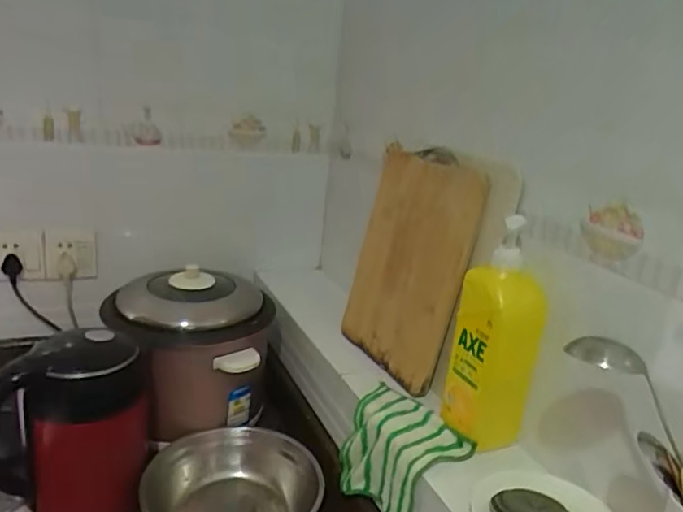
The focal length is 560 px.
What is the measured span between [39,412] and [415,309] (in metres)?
0.496

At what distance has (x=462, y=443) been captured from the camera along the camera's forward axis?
2.194ft

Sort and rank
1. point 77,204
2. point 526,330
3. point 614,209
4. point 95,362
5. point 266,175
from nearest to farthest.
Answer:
point 614,209 < point 526,330 < point 95,362 < point 77,204 < point 266,175

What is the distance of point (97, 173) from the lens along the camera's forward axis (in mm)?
990

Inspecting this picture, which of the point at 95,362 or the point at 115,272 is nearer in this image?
the point at 95,362

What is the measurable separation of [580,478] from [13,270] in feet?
3.087

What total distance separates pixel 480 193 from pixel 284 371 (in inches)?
19.72

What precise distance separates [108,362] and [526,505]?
51.4 cm

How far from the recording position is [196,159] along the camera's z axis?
104.7 cm

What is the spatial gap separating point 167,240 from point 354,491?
0.674 m

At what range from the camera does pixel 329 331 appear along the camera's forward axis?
1.299m

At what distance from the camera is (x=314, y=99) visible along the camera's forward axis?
962 mm

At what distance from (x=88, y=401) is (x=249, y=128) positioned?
57.5cm

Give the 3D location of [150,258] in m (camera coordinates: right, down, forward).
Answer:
(-0.406, 0.004, 1.186)

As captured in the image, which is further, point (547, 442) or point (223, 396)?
point (223, 396)

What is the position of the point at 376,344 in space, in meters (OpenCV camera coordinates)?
(0.052, 0.132, 0.833)

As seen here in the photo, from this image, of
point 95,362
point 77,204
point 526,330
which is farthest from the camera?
point 77,204

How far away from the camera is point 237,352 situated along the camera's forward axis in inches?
33.16

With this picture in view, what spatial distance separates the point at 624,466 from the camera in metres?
0.572

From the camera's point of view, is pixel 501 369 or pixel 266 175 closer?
pixel 501 369

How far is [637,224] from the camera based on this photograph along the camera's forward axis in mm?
529

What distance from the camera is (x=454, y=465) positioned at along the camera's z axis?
0.643m

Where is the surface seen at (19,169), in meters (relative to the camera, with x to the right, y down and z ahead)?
(-0.546, -0.147, 0.944)
